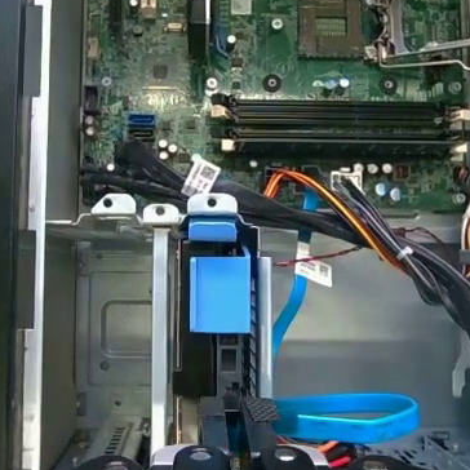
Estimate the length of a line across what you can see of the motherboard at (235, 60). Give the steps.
Real span ≈ 22.2 cm
Edges: (85, 60), (437, 60)
Apparent span = 437 - 85 = 352 px
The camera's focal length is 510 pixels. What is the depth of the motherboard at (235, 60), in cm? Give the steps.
Depth = focal length × real span / apparent span = 510 × 22.2 / 352 = 32.2 cm
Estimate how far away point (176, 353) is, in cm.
18.0
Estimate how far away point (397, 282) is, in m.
0.34
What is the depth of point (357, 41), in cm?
32.7
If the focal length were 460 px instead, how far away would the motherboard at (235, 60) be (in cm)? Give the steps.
Depth = focal length × real span / apparent span = 460 × 22.2 / 352 = 29.0 cm
